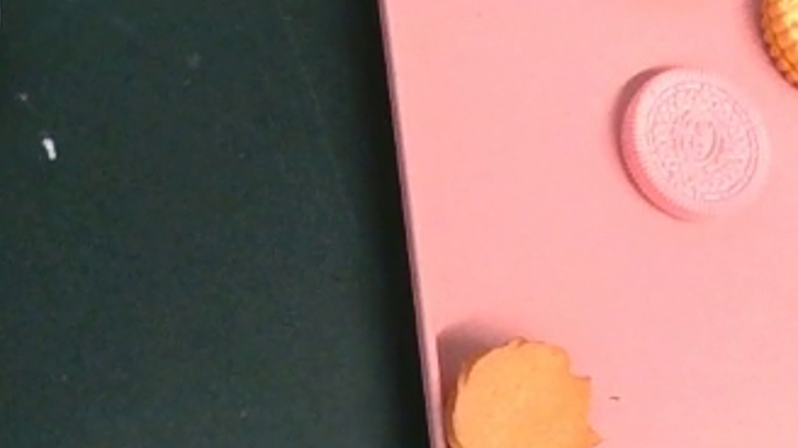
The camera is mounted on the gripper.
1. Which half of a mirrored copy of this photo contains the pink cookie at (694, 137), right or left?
left
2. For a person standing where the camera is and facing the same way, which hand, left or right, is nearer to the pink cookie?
right
